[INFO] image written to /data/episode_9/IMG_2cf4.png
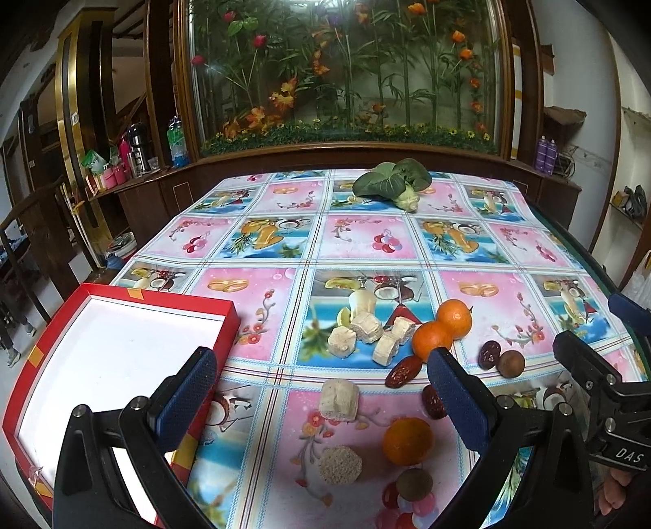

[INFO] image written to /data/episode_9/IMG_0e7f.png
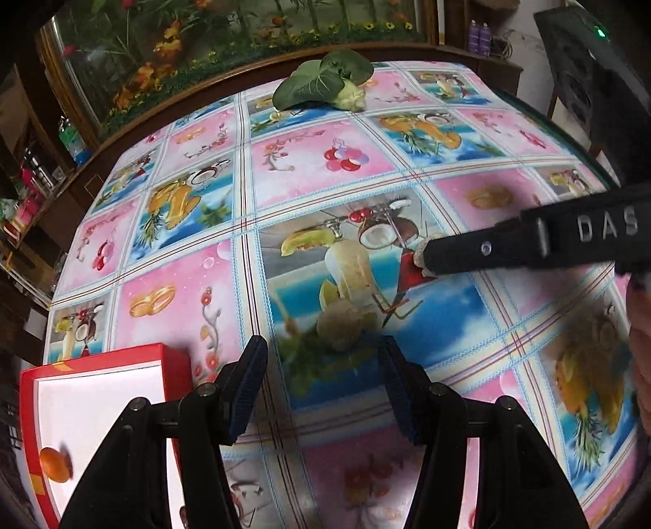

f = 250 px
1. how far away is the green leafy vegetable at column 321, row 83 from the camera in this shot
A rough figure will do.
About 24 centimetres.
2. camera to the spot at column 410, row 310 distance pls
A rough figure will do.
About 13 centimetres.
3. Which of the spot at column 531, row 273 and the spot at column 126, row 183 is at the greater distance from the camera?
The spot at column 126, row 183.
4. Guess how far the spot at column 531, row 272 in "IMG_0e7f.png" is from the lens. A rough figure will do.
About 13 centimetres.
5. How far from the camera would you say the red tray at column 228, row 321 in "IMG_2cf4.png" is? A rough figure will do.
About 19 centimetres.
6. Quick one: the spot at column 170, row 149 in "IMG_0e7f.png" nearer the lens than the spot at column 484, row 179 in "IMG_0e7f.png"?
No.
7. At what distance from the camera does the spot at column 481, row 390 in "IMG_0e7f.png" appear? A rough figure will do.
About 10 centimetres.
